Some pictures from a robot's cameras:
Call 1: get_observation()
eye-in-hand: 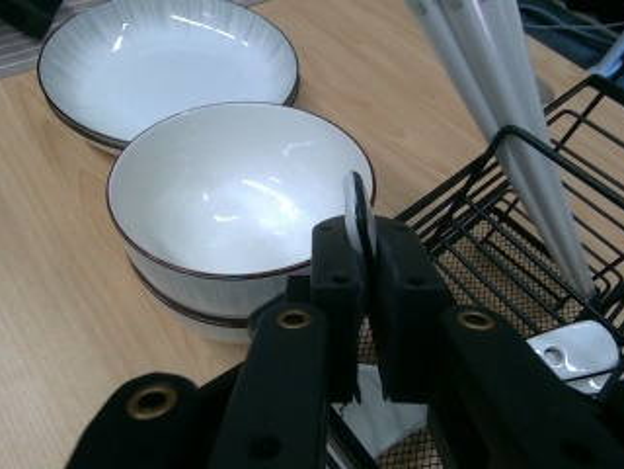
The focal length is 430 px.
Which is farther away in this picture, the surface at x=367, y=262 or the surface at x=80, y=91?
the surface at x=80, y=91

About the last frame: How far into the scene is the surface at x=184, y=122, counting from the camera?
approximately 21.0 cm

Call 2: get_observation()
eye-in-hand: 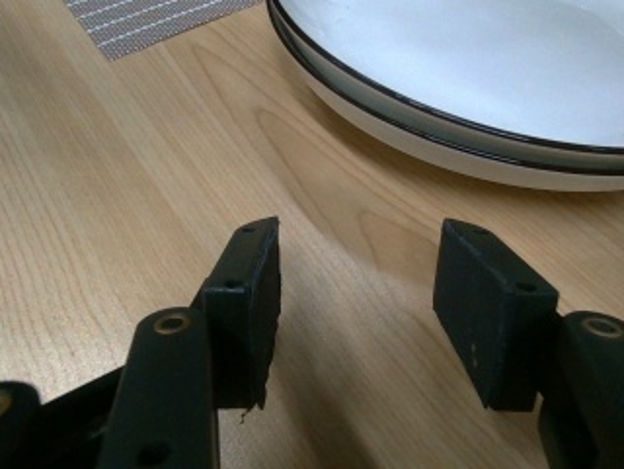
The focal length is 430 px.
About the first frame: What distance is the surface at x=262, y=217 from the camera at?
approximately 22.4 cm

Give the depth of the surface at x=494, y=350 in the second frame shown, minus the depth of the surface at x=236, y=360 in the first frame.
-15.7 cm

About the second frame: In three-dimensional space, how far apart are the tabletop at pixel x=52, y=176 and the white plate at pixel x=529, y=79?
approximately 17.2 cm

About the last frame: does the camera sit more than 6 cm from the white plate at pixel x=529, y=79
yes

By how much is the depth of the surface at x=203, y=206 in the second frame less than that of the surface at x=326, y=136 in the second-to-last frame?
7.7 cm

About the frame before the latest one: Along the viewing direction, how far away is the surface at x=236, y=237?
approximately 21.9 cm

